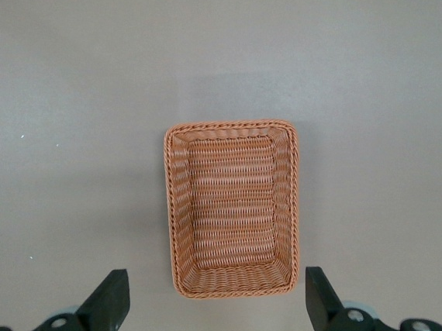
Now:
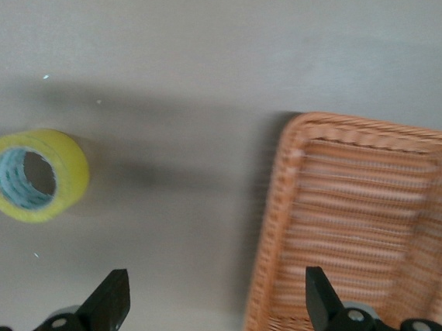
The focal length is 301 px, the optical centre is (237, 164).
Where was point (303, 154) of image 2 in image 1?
[187, 152]
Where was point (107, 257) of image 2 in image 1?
[80, 248]
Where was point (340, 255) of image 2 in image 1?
[233, 215]
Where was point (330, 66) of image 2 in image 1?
[192, 96]
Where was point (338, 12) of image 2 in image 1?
[187, 65]
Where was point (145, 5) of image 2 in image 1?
[75, 84]
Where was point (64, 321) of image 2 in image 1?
on the gripper
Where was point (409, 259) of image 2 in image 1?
[278, 208]
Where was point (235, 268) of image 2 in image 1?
[165, 238]
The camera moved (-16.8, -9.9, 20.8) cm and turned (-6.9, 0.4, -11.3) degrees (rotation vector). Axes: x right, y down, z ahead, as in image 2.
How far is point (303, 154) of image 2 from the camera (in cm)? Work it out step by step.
In image 1: (187, 152)
Lens distortion: small
With the camera's turn undone = (187, 152) rotated by (6.9, -0.4, 11.3) degrees = (191, 106)
Disparity in x = 191 - 303 = -112 px
Pixels from centre = 191 - 237 = -46 px
Depth = (focal length × move right - pixels from centre × move ahead) / disparity = (301 × (-16.8) - (-46) × 20.8) / (-112) = (-5056.8 - (-956.8)) / (-112) = -4100 / (-112) = 36.6 cm
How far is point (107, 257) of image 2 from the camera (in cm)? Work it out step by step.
In image 1: (80, 248)
Lens distortion: small
With the camera's turn undone = (80, 248) rotated by (6.9, -0.4, 11.3) degrees = (71, 179)
Disparity in y = 179 - 257 = -78 px
Pixels from centre = 179 - 164 = 15 px
Depth = (focal length × move down - pixels from centre × move ahead) / disparity = (301 × (-9.9) - 15 × 20.8) / (-78) = (-2979.9 - 312) / (-78) = -3291.9 / (-78) = 42.2 cm
